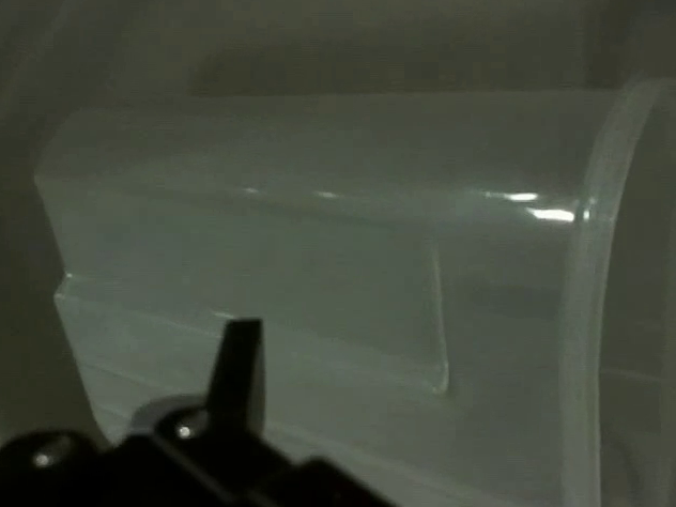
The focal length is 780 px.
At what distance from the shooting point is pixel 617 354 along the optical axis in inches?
9.99

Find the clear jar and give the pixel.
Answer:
(329, 236)

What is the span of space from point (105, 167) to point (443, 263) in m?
0.128

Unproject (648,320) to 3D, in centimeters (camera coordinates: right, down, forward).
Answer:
(9.6, 2.1, 24.4)

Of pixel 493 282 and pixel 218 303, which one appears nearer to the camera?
pixel 493 282

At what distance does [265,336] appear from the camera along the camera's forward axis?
219 mm

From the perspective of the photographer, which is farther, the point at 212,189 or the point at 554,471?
the point at 212,189

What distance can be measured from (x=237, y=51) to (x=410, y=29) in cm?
6.8

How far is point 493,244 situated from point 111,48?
0.205 m

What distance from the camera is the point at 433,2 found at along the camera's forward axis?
0.237 metres

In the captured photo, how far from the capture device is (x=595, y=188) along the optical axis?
15.0 cm

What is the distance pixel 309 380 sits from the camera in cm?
21.4

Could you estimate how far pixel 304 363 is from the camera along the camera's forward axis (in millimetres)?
213

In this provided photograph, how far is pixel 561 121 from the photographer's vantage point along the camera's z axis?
0.165 metres

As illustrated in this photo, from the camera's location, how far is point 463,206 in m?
0.167

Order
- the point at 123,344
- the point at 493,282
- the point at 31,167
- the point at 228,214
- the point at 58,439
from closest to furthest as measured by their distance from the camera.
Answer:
the point at 58,439 < the point at 493,282 < the point at 228,214 < the point at 123,344 < the point at 31,167

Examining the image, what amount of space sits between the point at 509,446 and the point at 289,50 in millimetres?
157

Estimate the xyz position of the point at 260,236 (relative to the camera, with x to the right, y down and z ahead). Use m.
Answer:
(-0.021, -0.004, 0.208)
